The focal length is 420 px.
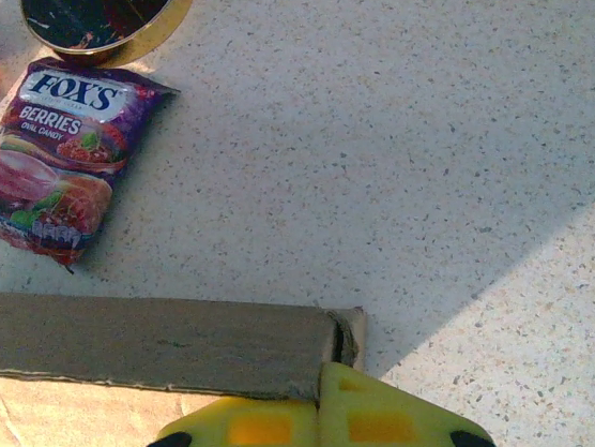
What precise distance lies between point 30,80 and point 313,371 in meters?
0.36

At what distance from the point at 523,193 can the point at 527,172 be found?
0.01 metres

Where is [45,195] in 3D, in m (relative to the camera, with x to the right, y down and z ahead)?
(-0.178, -0.020, 0.302)

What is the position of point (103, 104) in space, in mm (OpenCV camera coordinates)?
(-141, -86, 310)

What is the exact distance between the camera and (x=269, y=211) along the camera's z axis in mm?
300

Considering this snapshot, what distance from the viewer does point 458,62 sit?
30.1 cm

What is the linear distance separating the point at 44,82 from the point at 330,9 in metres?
0.23

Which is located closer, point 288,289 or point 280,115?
point 288,289

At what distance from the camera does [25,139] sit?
12.14 inches

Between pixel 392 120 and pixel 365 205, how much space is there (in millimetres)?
66

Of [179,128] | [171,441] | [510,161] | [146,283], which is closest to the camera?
[171,441]

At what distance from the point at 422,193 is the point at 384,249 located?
46 mm

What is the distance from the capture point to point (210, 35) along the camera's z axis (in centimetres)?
35.0

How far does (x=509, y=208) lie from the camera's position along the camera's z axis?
0.27 meters

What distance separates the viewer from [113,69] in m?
0.35

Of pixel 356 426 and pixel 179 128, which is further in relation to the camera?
pixel 179 128

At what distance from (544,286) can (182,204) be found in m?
0.25

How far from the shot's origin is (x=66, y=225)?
0.961 ft

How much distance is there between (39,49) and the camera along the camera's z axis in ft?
1.25

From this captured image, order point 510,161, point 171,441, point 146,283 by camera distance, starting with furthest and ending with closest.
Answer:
1. point 146,283
2. point 510,161
3. point 171,441

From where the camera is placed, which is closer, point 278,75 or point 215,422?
point 215,422

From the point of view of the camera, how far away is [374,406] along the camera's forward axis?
70mm

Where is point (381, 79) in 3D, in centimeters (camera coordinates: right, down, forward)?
(6.2, -10.6, 30.9)
